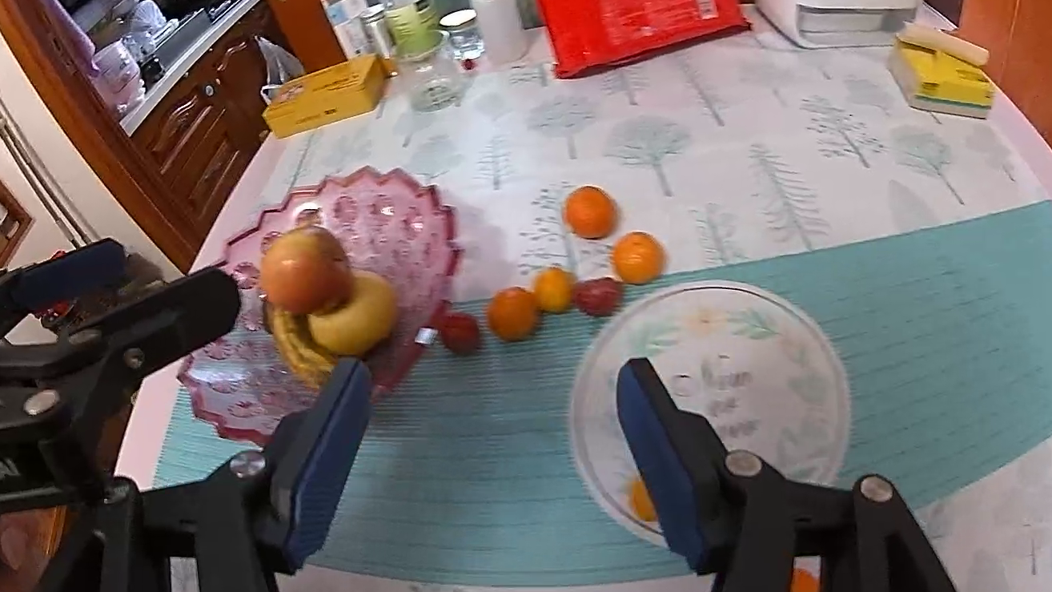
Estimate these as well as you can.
**If the banana were exchanged with the bigger orange near (x=587, y=212), would the banana have to travel leftward in the camera's view?**
No.

**If the bigger orange near (x=587, y=212) is going to bump into the banana by moving sideways, it has to move which way in the picture, right or left?**
Left.

**If the screen darkens row by row starting at the top, which of the bigger orange near (x=587, y=212) or the banana goes dark first?**
The bigger orange.

**If y increases upward from the bottom of the image, is the y of the banana minus the y of the bigger orange near (x=587, y=212) negative or positive?**
Negative.

